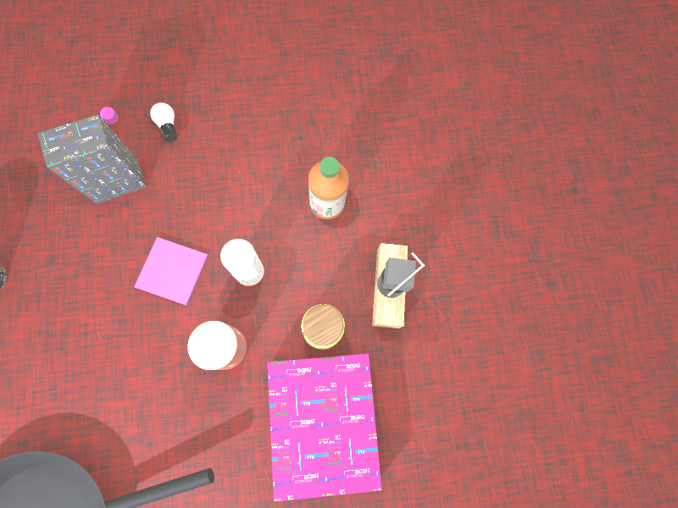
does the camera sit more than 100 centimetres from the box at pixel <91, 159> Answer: no
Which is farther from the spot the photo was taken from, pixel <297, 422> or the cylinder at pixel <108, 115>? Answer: the cylinder at pixel <108, 115>
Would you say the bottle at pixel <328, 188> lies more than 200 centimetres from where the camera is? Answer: no
